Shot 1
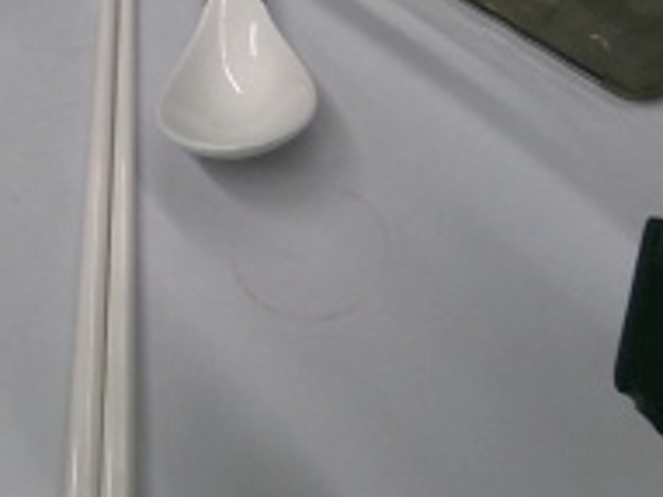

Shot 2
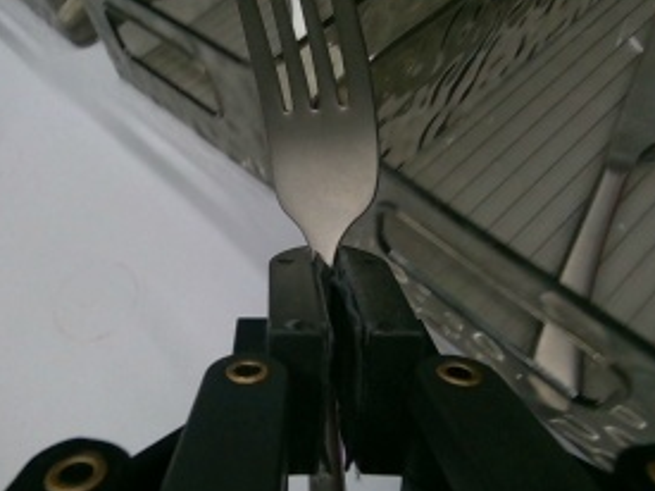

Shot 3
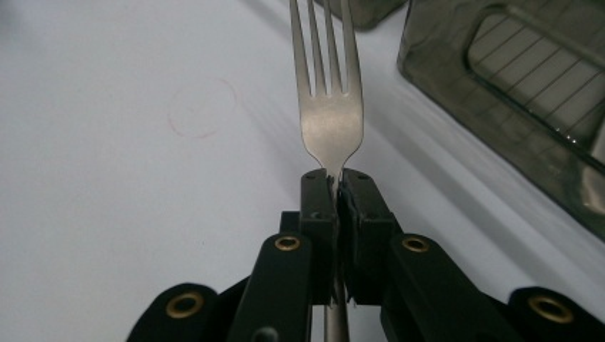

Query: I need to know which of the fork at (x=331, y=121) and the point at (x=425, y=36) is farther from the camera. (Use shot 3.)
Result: point at (x=425, y=36)
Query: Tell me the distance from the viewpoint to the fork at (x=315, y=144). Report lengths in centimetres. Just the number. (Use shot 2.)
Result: 11.6
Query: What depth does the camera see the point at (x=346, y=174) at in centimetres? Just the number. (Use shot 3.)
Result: 9.7
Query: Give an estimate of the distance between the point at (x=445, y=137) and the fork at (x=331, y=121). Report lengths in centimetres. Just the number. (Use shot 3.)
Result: 6.7
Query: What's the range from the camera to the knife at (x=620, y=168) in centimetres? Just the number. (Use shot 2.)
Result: 23.4
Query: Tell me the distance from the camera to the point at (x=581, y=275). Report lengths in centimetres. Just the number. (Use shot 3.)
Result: 11.7
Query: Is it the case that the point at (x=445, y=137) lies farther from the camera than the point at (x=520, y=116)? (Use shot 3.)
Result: yes
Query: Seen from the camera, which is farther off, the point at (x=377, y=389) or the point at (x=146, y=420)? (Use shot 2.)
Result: point at (x=146, y=420)
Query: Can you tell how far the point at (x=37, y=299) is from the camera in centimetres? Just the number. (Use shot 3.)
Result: 14.2
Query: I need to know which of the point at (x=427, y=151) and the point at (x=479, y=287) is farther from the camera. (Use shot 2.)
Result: point at (x=427, y=151)
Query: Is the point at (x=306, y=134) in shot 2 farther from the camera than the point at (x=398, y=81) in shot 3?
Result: no
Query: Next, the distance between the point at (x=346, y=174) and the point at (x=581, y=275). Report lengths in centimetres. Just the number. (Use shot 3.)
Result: 10.2
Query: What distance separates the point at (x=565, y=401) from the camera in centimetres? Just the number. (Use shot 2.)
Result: 16.4
